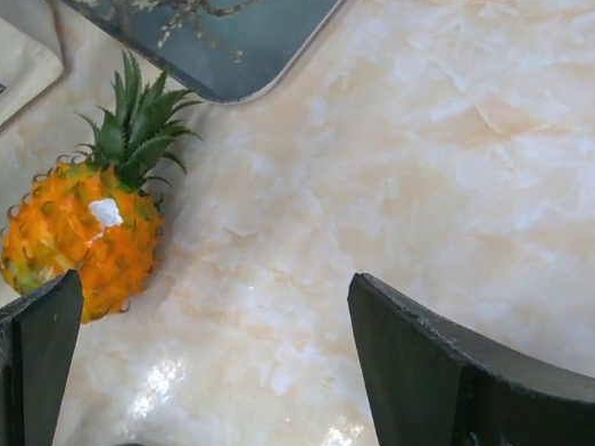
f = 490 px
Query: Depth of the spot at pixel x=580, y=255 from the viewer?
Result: 288 mm
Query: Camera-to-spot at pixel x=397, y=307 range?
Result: 116 mm
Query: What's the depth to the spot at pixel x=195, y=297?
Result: 348 mm
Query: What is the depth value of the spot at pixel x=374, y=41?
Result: 361 mm
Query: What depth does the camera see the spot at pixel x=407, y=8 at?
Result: 360 mm
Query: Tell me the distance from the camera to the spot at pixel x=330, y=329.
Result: 314 mm
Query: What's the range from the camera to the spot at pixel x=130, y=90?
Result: 332 mm
